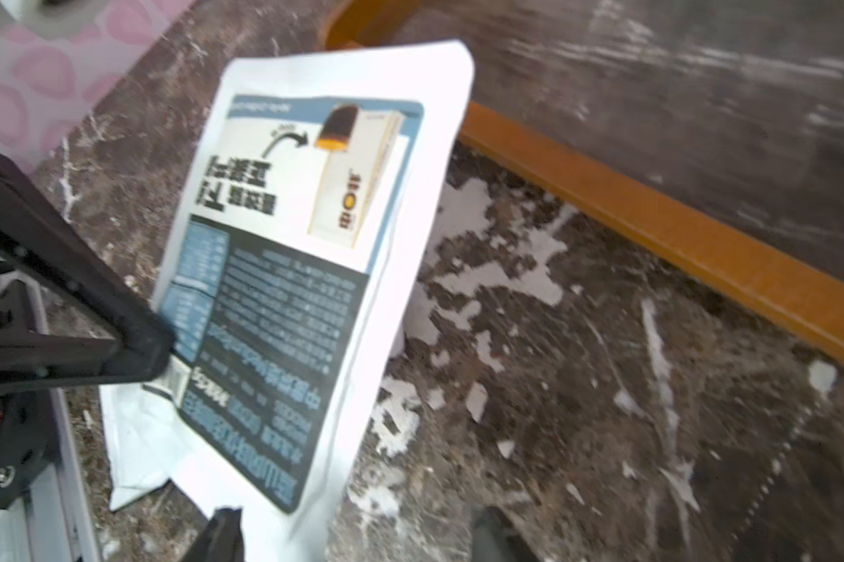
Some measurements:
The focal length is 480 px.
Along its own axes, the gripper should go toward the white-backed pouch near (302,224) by 15 mm left and 38 mm up.
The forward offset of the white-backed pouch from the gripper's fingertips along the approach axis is 57 mm.
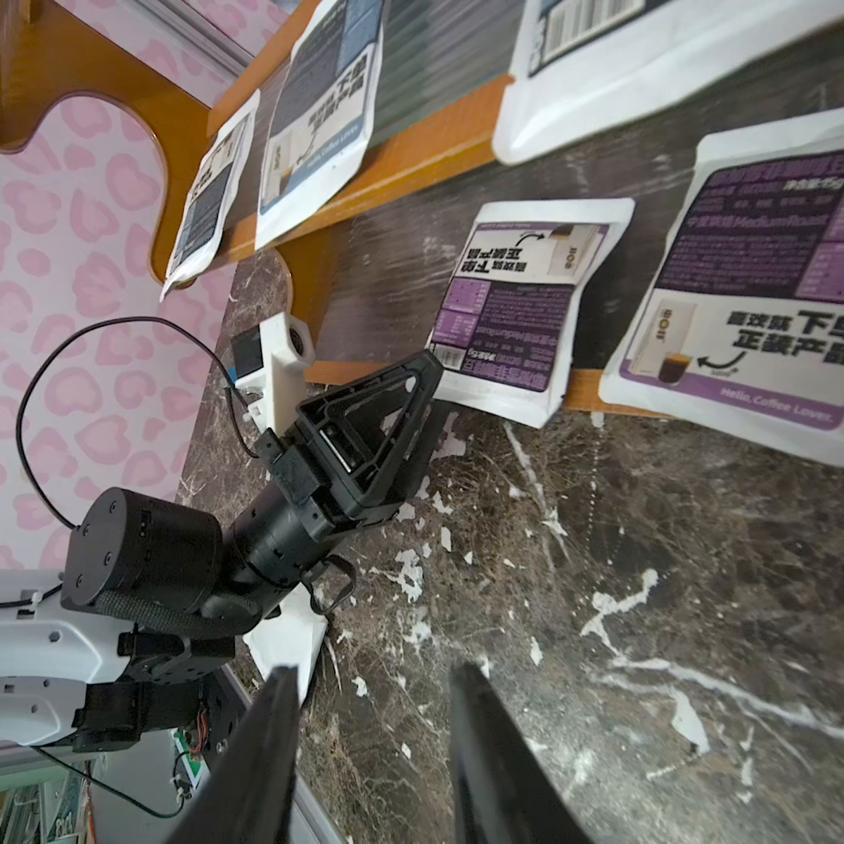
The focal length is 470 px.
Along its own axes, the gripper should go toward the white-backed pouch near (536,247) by 92 mm right and 52 mm up.
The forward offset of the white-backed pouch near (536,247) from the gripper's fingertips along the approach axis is 218 mm.
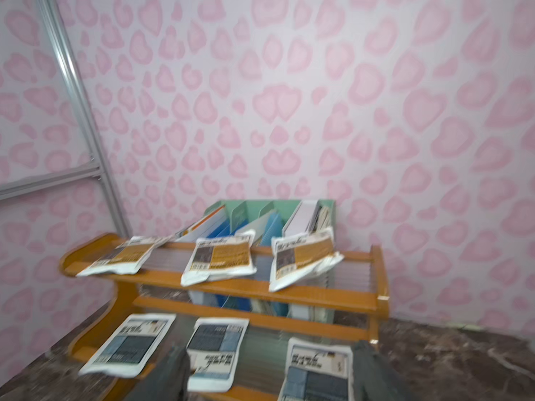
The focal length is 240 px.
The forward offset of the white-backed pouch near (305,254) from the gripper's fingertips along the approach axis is 195 mm.
